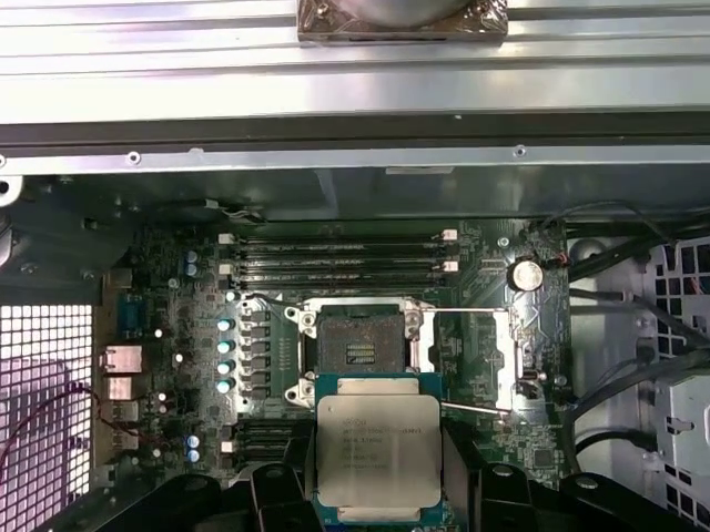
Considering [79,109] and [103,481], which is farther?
[79,109]

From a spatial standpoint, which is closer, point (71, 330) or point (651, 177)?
point (651, 177)

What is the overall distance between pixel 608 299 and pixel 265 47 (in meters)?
0.318

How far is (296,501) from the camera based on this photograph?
9.7cm

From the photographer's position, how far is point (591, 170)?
17.3 cm

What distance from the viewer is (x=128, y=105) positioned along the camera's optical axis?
333 millimetres

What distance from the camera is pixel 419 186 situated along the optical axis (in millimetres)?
226

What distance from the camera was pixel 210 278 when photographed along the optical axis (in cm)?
30.4

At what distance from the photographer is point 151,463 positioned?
11.61 inches

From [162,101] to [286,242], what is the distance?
152 mm

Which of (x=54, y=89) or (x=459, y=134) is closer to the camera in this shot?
(x=459, y=134)

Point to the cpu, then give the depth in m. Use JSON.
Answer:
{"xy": [378, 454], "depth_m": 0.152}

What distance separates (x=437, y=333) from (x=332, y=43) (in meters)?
0.232

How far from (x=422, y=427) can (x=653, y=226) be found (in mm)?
231

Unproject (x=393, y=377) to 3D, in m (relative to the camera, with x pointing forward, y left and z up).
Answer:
(0.159, -0.015, -0.039)

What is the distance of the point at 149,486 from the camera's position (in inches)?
11.63

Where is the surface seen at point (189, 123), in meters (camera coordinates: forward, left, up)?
(0.158, 0.059, 0.053)

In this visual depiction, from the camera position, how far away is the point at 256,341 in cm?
29.3
